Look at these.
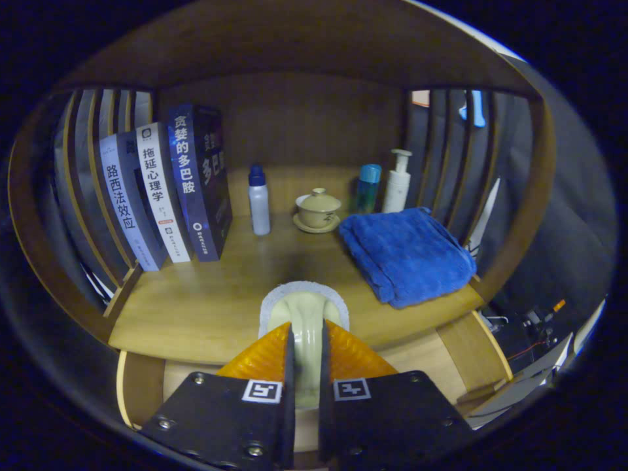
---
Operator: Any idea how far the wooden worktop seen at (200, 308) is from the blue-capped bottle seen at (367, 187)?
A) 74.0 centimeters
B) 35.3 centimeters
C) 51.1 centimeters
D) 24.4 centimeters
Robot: B
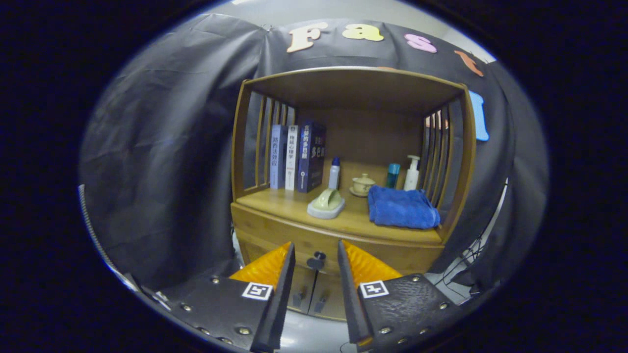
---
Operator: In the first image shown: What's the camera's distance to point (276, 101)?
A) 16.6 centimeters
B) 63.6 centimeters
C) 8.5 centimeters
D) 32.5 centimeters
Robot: D
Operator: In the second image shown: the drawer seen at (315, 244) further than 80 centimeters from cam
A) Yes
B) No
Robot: B
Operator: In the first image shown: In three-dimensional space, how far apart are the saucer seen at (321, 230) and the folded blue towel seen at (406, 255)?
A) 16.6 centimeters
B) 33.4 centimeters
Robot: A
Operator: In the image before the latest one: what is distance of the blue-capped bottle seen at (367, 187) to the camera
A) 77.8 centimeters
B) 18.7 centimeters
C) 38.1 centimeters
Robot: C
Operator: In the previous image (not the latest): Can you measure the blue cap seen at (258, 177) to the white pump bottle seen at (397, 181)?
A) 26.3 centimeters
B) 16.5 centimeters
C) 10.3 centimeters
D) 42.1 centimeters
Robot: A
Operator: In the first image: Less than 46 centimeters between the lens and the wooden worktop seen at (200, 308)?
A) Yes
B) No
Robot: A
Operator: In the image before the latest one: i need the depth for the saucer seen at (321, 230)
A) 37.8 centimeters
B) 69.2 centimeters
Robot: A
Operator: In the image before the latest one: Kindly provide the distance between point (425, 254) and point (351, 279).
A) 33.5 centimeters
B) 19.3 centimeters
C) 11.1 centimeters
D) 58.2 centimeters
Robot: C
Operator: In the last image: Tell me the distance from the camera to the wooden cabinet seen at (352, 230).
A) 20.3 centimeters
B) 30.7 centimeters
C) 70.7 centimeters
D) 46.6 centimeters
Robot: B
